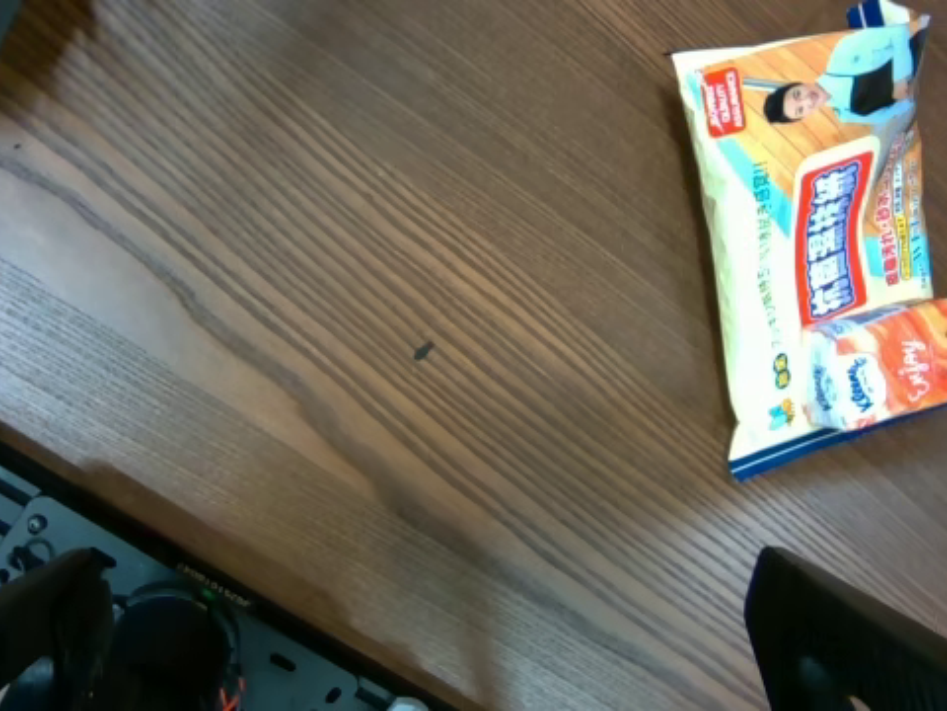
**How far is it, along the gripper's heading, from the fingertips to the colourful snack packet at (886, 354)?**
213 millimetres

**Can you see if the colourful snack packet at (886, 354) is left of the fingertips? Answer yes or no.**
no

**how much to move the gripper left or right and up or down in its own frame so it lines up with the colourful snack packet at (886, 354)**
right by 227 millimetres and down by 65 millimetres

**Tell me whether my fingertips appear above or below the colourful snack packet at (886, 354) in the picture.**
below

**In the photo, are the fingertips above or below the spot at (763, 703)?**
above

